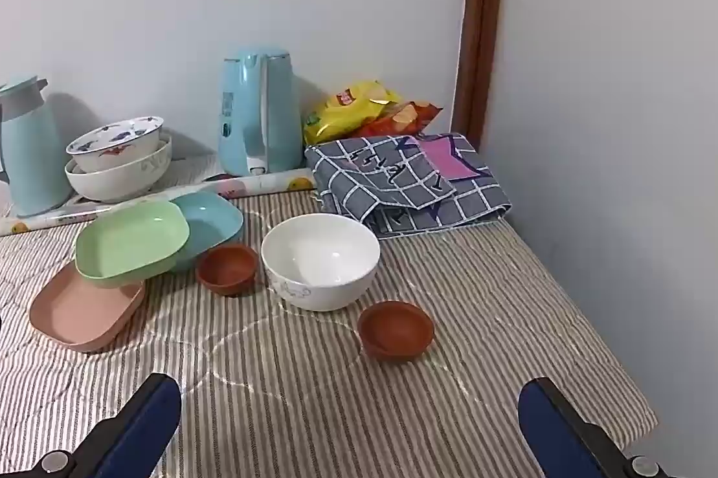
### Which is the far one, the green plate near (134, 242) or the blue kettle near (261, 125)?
blue kettle

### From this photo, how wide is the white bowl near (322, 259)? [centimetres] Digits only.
11.7

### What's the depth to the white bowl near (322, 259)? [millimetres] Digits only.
447

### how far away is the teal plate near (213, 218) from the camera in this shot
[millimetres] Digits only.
526

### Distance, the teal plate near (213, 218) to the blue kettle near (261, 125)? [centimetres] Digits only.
14.5

